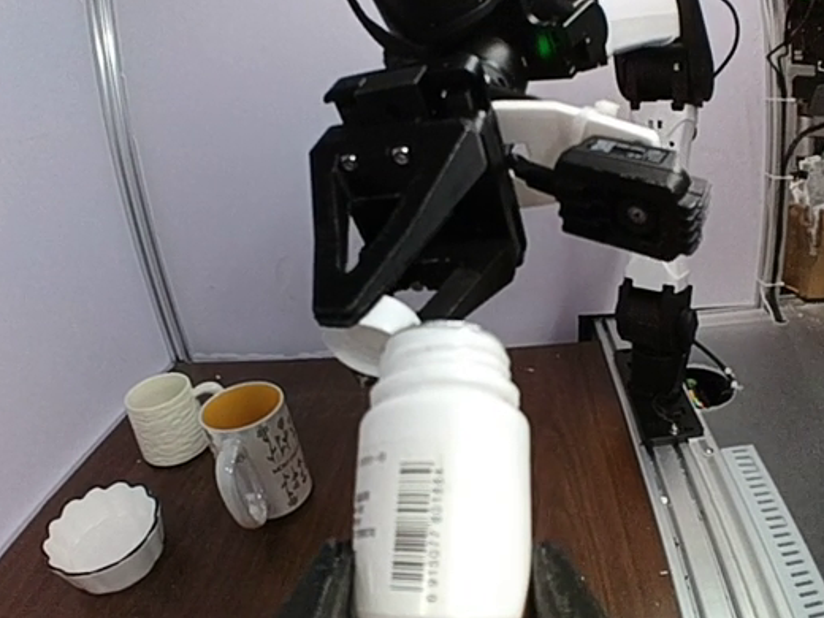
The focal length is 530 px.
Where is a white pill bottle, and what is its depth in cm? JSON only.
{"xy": [442, 509], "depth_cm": 7.8}
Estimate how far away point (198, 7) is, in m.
0.69
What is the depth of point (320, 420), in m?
0.65
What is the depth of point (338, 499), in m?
0.51
